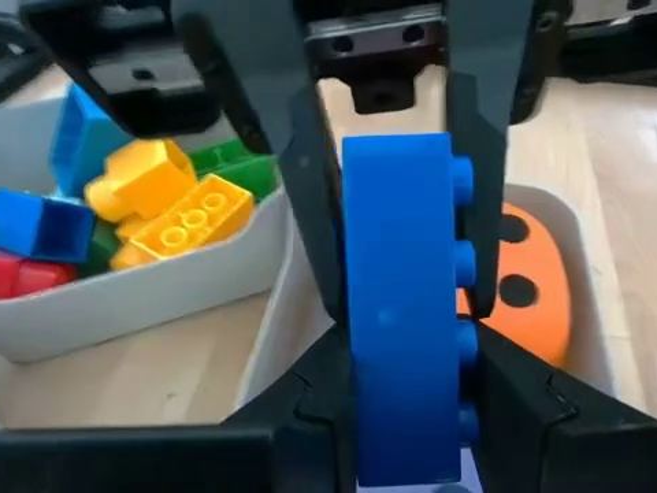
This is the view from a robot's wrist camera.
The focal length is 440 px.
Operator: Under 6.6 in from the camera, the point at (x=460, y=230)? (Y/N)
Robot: Y.
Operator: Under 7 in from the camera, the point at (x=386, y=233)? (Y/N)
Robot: Y.
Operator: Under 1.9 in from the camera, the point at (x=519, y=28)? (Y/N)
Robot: N.
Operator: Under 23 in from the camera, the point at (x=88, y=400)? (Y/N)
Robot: Y.
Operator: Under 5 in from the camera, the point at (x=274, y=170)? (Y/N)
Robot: N.
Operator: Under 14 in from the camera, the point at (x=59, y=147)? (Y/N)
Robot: Y.
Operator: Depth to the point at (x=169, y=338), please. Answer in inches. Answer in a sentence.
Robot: Seen from the camera, the point at (x=169, y=338) lies at a depth of 10.3 in.
